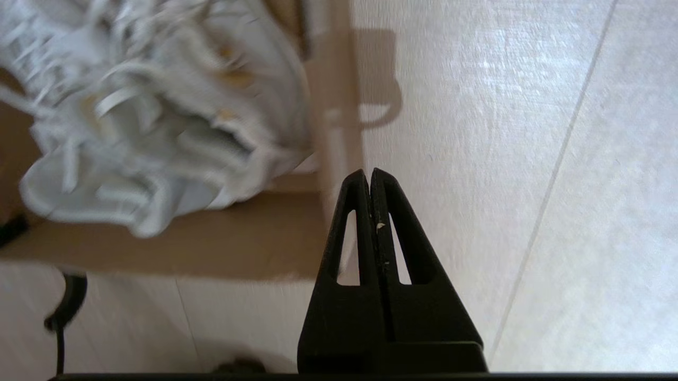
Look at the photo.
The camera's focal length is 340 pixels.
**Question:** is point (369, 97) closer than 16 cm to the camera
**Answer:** no

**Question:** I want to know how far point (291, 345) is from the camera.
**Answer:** 49.4 cm

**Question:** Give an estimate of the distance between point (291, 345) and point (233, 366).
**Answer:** 11.9 cm

